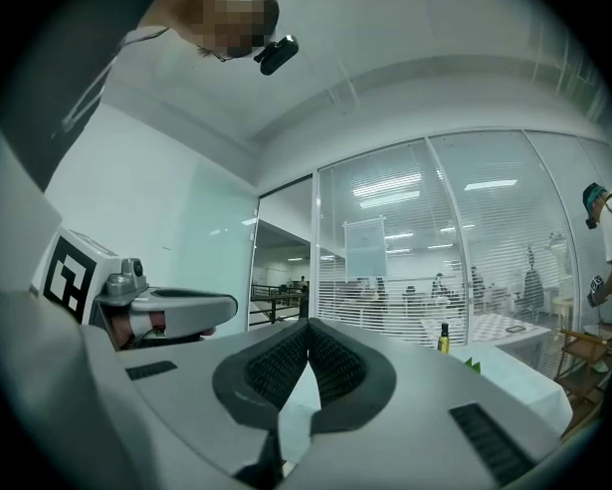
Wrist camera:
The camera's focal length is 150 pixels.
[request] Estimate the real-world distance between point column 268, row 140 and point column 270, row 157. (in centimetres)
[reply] Approximately 48 centimeters
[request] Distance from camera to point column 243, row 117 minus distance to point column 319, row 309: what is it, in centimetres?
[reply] Approximately 55 centimeters
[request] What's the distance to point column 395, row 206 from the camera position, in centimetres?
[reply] Approximately 100 centimeters
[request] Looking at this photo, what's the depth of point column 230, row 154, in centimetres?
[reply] Approximately 178 centimeters
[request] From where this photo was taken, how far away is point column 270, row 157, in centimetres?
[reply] Approximately 202 centimeters
